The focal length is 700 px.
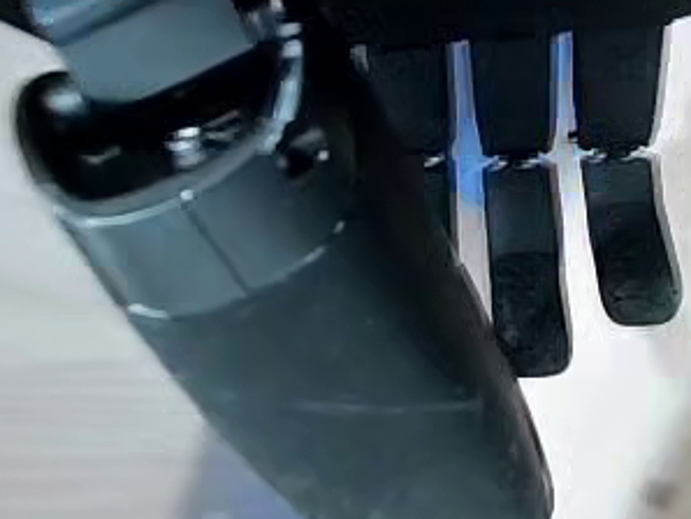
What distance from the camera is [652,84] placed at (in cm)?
12.8

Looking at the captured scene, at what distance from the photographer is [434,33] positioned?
8.4 centimetres

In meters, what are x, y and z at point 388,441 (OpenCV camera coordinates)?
(0.004, 0.018, 0.073)

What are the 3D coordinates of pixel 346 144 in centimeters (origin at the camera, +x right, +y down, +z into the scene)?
(0.0, -1.0, 5.9)

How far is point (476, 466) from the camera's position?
0.08 m

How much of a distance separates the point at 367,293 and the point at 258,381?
13 mm

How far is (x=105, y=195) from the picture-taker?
59 mm

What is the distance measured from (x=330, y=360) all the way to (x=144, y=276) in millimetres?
18

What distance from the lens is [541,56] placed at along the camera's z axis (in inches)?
5.20

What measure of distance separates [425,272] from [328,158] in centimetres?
1.6

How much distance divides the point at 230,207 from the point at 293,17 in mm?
16

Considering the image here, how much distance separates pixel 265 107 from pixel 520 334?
0.336 ft

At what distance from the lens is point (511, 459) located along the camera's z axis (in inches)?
3.20

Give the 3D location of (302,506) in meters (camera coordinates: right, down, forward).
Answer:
(-0.004, 0.027, 0.080)

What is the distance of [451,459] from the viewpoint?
7.6cm

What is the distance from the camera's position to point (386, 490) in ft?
0.25

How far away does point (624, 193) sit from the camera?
0.14 m
